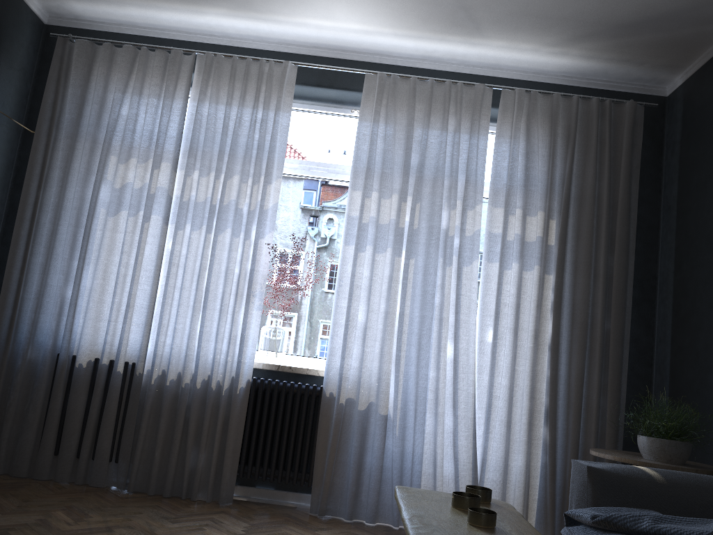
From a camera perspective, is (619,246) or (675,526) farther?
(619,246)

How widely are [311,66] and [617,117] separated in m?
2.02

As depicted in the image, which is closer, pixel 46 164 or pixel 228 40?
pixel 46 164

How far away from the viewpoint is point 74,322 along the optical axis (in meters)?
3.81

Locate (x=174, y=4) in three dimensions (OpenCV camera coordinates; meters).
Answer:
(-1.16, -1.73, 3.92)

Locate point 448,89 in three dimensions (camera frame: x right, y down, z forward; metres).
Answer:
(0.59, -1.21, 3.97)

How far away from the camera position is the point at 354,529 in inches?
134

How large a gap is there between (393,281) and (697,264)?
176cm

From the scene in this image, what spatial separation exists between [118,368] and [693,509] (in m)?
3.06

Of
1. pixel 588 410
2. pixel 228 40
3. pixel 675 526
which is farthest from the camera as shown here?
pixel 228 40

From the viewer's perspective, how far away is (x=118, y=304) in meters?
3.80

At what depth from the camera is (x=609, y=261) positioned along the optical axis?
3.87 m

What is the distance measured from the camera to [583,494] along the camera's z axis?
2542 millimetres

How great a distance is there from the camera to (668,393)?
3718mm

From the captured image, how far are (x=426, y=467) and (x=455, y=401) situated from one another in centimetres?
42

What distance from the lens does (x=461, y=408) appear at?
363 centimetres

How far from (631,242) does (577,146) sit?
27.3 inches

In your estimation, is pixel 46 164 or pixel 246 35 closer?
pixel 46 164

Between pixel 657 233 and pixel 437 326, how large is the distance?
5.34ft

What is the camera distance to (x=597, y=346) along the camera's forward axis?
3.72m

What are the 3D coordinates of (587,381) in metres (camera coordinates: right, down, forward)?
(1.39, 0.63, 3.73)

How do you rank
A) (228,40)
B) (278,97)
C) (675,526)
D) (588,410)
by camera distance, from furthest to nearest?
(228,40), (278,97), (588,410), (675,526)

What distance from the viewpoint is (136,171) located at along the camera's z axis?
3.92m
